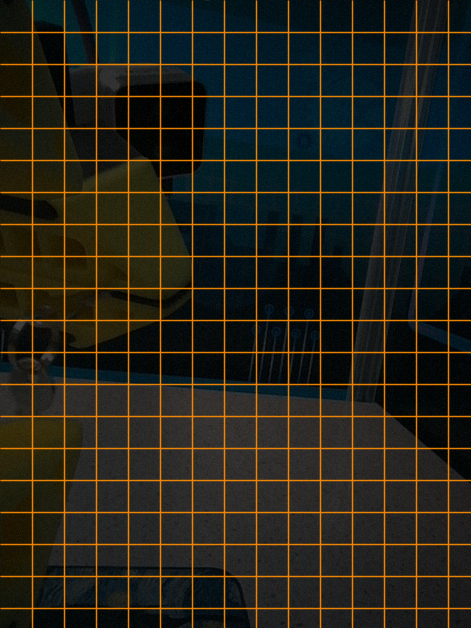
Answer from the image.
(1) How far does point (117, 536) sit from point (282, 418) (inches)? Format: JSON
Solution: {"estimate_in": 13.0}
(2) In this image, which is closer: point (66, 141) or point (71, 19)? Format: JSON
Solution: {"estimate": "point (66, 141)"}
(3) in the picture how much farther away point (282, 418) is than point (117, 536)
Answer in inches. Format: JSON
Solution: {"estimate_in": 11.2}
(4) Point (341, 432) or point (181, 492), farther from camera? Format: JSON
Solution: {"estimate": "point (341, 432)"}
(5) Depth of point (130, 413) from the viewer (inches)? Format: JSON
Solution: {"estimate_in": 23.1}
